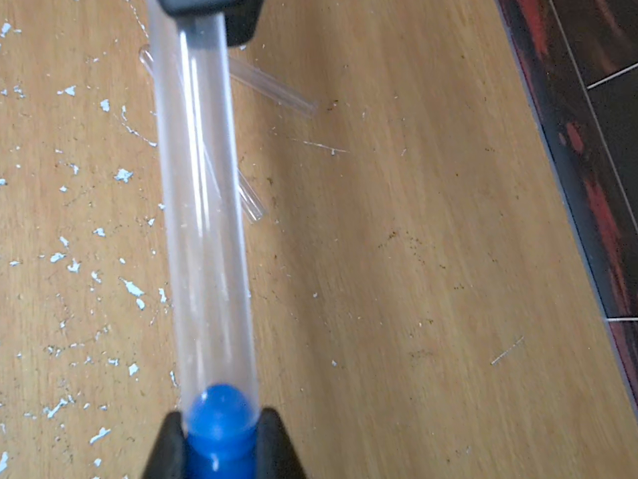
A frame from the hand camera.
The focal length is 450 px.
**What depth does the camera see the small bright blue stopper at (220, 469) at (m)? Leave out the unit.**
0.087

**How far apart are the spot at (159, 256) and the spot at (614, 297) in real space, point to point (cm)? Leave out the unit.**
48.1

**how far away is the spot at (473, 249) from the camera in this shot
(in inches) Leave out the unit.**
18.5

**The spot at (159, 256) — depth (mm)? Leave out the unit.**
297

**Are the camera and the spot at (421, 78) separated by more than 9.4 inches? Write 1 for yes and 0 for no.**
1

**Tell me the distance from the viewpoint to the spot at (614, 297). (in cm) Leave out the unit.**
56.1

